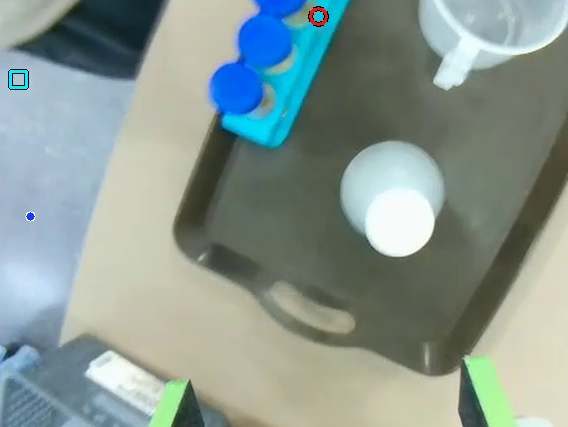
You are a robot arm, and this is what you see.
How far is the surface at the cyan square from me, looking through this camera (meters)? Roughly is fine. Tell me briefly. Its depth is about 1.46 meters.
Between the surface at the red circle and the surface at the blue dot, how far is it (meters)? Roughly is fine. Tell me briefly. Roughly 1.54 meters in a straight line.
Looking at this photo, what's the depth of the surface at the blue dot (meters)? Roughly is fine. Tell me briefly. Around 1.54 meters.
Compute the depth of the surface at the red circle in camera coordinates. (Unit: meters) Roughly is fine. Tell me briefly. Its depth is about 0.33 meters.
